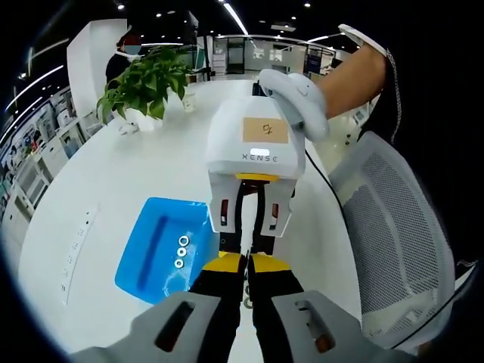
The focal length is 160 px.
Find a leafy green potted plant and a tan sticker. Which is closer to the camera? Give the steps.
Leafy green potted plant: at (140, 90), depth ~ 38.5 cm
Tan sticker: at (259, 130), depth ~ 8.5 cm
Comparison: 8.5 < 38.5
Answer: tan sticker
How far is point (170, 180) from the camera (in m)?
0.353
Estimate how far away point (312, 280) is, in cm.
19.9
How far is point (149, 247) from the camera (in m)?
0.224
